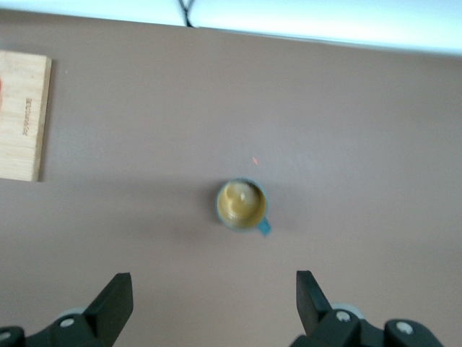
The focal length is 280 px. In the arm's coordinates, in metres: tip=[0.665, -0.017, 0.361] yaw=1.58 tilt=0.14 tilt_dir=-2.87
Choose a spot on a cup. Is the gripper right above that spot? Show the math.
Cup: pixel (241, 205)
Spot straight below the gripper: (232, 210)
Error right in the image ≈ 0.017 m
Error up in the image ≈ 0.009 m
Image right, in the arm's axes = (cos(yaw), sin(yaw)) = (cos(1.58), sin(1.58)) = (-0.009, 1.000)
Image up, in the arm's axes = (-sin(yaw), cos(yaw)) = (-1.000, -0.009)
Move = error right * image right + error up * image up = 0.017 * (-0.009, 1.000) + 0.009 * (-1.000, -0.009) = (-0.009, 0.017) m
New position = tip + move = (0.665, -0.017) + (-0.009, 0.017) = (0.656, 0.000) m
Length of the move = sqrt((-0.009)^2 + 0.017^2) = 0.019 m
Lined up (within 0.02 m)? 0.019 < 0.02, so yes
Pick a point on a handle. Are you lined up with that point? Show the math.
Handle: pixel (265, 228)
Spot straight below the gripper: (232, 210)
Error right in the image ≈ 0.061 m
Error up in the image ≈ -0.034 m
Image right, in the arm's axes = (cos(yaw), sin(yaw)) = (cos(1.58), sin(1.58)) = (-0.009, 1.000)
Image up, in the arm's axes = (-sin(yaw), cos(yaw)) = (-1.000, -0.009)
Move = error right * image right + error up * image up = 0.061 * (-0.009, 1.000) + (-0.034) * (-1.000, -0.009) = (0.033, 0.061) m
New position = tip + move = (0.665, -0.017) + (0.033, 0.061) = (0.698, 0.044) m
Length of the move = sqrt(0.033^2 + 0.061^2) = 0.069 m
Lined up (within 0.02 m)? 0.069 >= 0.02, so no
